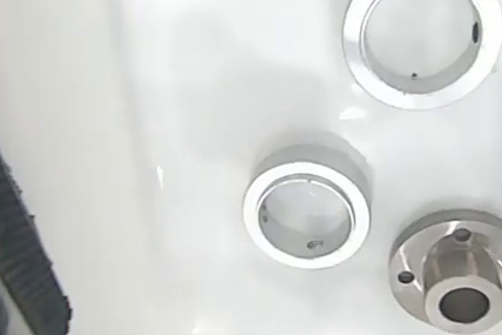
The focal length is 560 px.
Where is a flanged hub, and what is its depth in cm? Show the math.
Pixel: (456, 277)
Edge pixels: (448, 332), (464, 211)
Span in the image = √((464 − 448)² + (332 − 211)²) = 122 px
True span ≈ 4.7 cm
Depth = focal length × true span ÷ span in the image = 560 × 4.7 ÷ 122 = 21.6 cm
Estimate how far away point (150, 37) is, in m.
0.205
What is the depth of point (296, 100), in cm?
20.7
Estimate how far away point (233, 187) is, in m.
0.230
